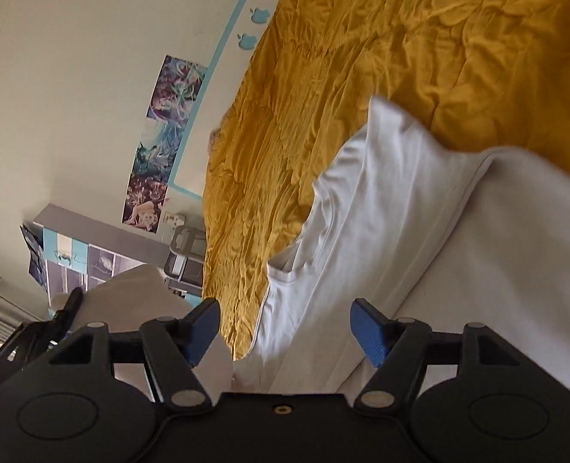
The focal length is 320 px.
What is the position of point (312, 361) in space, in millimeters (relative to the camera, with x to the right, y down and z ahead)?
(32, 149, 344)

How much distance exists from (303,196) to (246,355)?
1.031ft

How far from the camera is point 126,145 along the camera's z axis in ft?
6.163

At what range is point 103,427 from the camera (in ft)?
0.140

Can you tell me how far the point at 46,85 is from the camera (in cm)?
155.0

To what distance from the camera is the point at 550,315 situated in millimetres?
108

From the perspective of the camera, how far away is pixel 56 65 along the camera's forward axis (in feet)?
4.897

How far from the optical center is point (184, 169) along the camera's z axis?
77.50 inches

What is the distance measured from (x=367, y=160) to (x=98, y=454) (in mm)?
382

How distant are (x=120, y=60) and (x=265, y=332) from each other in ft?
6.169

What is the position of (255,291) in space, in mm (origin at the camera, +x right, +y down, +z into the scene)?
(-59, 120, 633)

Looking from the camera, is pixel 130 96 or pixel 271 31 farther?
pixel 130 96

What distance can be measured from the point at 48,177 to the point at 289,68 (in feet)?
6.339

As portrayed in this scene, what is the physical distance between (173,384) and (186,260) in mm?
1989

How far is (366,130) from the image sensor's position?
1.334 feet

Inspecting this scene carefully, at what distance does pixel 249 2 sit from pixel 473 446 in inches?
76.45

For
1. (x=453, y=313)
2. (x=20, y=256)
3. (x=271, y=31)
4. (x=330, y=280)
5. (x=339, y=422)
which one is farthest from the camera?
(x=20, y=256)

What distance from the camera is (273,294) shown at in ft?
1.798

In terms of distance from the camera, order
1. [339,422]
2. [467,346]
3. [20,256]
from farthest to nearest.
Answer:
[20,256] > [467,346] > [339,422]

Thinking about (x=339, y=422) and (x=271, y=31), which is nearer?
(x=339, y=422)

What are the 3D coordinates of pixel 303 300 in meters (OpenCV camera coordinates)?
(0.025, 0.095, 0.435)

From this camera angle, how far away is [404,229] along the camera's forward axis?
26.6 cm

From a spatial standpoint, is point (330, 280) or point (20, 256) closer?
point (330, 280)
